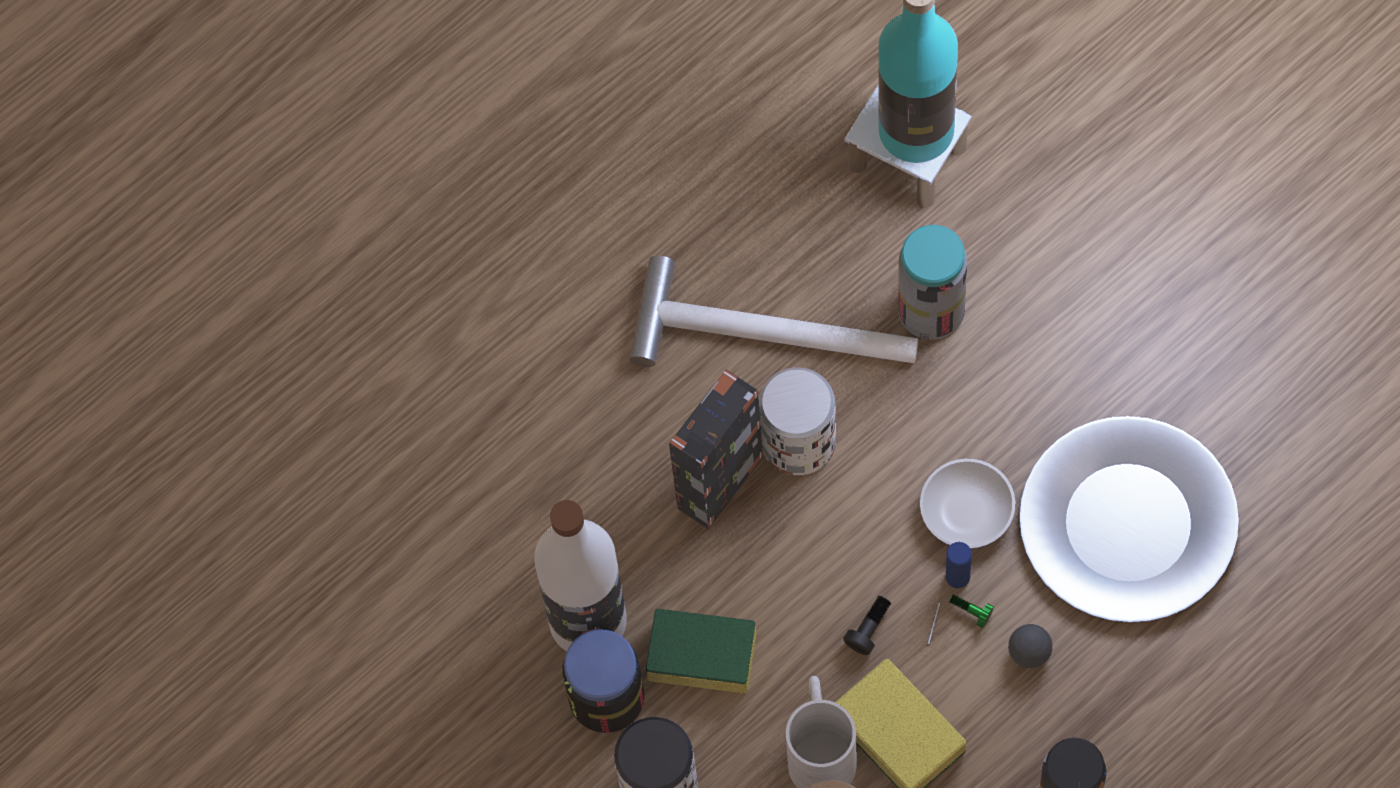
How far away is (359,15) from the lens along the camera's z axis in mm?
4377

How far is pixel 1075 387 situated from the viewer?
4195mm

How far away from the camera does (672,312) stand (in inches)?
165.93

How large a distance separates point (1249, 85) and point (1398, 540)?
0.507 m

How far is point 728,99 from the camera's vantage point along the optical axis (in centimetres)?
432.5

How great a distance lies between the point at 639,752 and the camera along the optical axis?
3962mm

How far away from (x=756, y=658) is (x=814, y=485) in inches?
7.36

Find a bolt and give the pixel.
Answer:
(973, 609)

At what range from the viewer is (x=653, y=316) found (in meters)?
4.213

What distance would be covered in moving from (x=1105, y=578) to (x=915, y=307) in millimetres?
323

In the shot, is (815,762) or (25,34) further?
(25,34)

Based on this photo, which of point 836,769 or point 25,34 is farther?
point 25,34

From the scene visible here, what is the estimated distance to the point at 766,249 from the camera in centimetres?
426.3

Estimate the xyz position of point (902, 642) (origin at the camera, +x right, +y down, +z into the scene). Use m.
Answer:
(0.196, 0.241, 4.106)

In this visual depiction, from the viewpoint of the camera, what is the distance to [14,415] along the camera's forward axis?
13.878 ft

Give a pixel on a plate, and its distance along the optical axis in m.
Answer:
(1129, 519), 4.138 m

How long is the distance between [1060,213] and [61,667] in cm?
109.1

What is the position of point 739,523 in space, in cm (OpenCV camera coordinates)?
(3.9, 12.7, 415.7)

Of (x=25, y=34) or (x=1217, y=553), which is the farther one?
(x=25, y=34)
